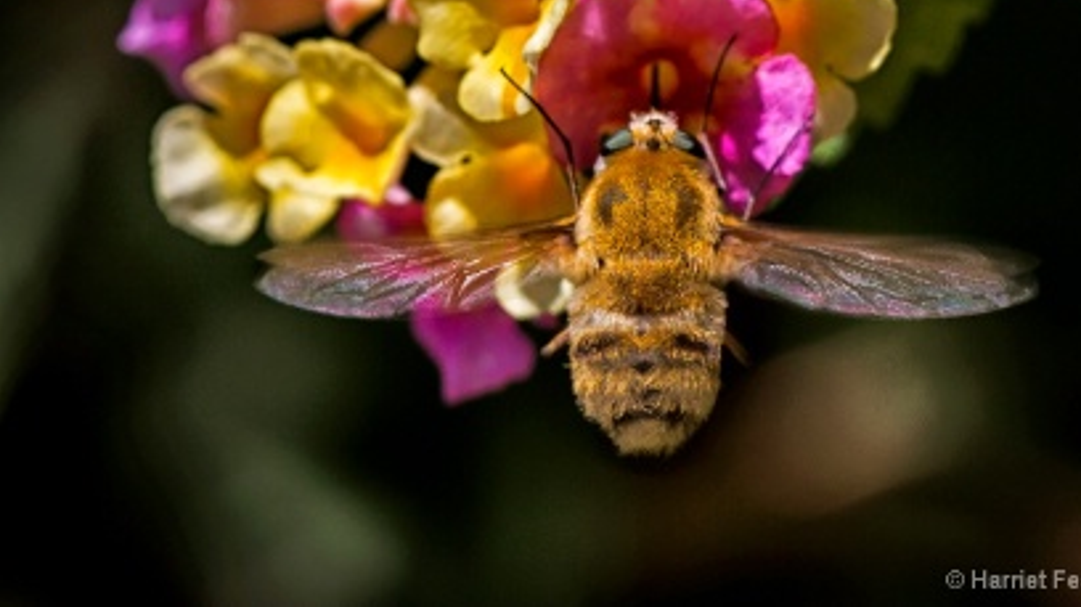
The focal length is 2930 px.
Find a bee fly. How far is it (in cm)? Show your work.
Position in the image: (653, 282)
Edge pixels: (260, 282), (1029, 282)
Apparent span = 1029 - 260 = 769 px
Physical span: about 2.5 cm
Distance from the camera = focal length * physical span / apparent span = 2930 * 2.5 / 769 = 9.5 cm
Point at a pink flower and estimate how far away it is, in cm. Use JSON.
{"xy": [684, 72], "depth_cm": 10.3}
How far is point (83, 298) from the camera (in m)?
0.135
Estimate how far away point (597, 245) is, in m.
0.097
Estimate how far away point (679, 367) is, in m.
0.097
